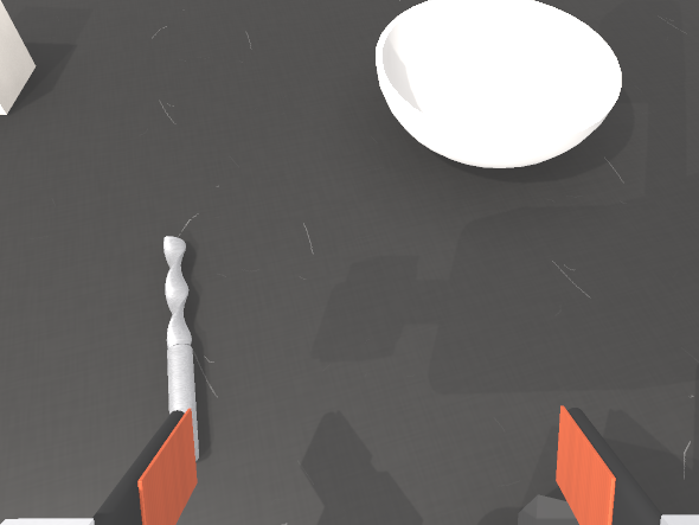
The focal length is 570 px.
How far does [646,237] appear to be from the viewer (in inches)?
9.76

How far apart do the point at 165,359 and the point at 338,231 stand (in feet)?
0.29

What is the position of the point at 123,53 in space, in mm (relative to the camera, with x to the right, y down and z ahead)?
(-127, -118, 328)

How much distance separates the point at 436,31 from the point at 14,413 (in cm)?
25.5

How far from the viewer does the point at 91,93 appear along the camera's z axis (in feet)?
1.01

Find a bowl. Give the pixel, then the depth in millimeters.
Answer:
[495, 78], 304 millimeters

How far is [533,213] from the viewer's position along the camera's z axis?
0.841ft

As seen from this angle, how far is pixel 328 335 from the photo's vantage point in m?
0.22

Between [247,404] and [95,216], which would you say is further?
[95,216]

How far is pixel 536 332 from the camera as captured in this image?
0.22 m

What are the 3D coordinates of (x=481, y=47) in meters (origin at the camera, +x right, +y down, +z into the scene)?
(0.071, -0.115, 0.304)

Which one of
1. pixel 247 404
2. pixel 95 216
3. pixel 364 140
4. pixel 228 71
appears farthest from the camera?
pixel 228 71

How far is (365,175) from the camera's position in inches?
10.67

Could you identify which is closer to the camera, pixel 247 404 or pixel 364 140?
pixel 247 404

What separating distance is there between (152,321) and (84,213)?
6.9 centimetres

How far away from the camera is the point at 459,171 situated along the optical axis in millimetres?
272

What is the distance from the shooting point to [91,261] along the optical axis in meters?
0.24

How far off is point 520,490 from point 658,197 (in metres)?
0.16
